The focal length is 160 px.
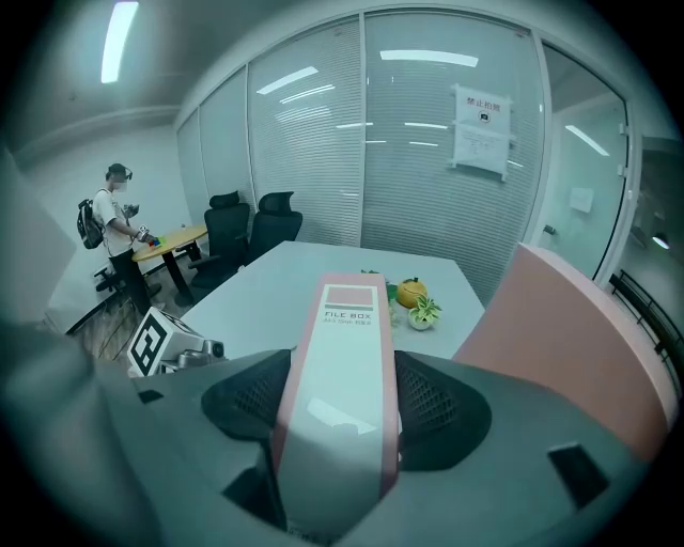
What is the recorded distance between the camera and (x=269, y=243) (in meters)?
1.13

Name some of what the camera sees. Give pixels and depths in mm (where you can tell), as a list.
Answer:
- person (117, 231)
- desk stand black office chairs (257, 219): 1201 mm
- labelled file box (343, 319): 103 mm

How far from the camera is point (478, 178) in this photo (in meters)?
0.68

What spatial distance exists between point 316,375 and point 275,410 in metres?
0.03

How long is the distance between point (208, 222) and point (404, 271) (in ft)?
6.18

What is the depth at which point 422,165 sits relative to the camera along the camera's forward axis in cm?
78.4

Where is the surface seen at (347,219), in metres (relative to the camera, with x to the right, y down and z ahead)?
(0.056, -0.392, 1.152)

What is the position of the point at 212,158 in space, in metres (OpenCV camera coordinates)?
(-1.594, -1.425, 1.439)

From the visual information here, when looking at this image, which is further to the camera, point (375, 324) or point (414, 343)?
point (414, 343)

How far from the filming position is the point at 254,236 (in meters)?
1.21

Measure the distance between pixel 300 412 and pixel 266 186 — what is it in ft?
5.44

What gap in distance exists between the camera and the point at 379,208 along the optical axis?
1027 millimetres

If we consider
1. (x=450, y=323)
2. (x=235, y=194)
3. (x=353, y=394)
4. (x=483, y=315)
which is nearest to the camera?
(x=353, y=394)

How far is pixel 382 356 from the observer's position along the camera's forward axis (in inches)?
3.46

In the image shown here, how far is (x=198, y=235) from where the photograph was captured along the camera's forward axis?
1.29m

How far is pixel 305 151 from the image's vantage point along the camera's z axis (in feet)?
3.33

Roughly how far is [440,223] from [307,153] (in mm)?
1054

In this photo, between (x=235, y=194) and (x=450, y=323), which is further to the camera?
(x=235, y=194)
